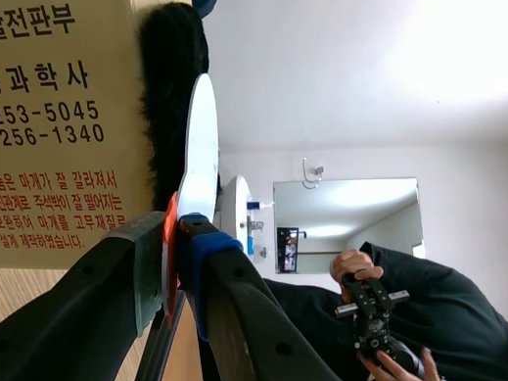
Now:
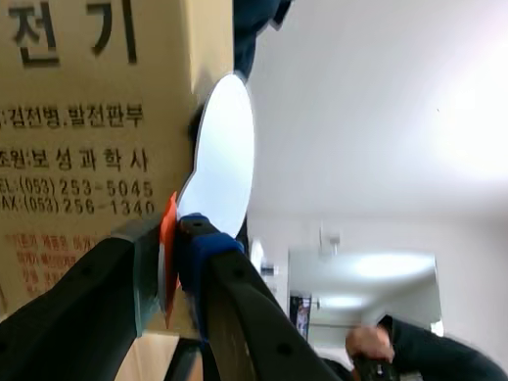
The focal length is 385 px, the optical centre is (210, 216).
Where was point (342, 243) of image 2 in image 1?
[325, 173]
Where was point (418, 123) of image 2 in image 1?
[401, 42]
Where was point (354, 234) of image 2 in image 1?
[338, 163]
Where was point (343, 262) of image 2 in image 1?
[327, 193]
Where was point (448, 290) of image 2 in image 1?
[429, 212]
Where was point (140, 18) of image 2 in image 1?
out of view
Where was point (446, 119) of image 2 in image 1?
[430, 36]
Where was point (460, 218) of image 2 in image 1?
[442, 141]
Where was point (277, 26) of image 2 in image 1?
out of view
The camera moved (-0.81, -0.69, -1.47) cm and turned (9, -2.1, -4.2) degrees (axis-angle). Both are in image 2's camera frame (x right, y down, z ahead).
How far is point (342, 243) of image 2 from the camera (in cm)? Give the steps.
Match in image 1: (325, 173)
Lens distortion: small
Without the rotation = (325, 173) rotated by (-9, 2.1, 4.2) degrees = (341, 243)
Disparity in x = 341 - 342 = -1 px, too small to triangulate
Depth ≈ 244.2 cm
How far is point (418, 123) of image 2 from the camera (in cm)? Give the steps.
Match in image 1: (401, 42)
Lens distortion: small
Without the rotation = (401, 42) rotated by (-9, 2.1, 4.2) degrees = (418, 122)
Disparity in y = 122 - 123 = -1 px, too small to triangulate
Depth ≈ 150.5 cm
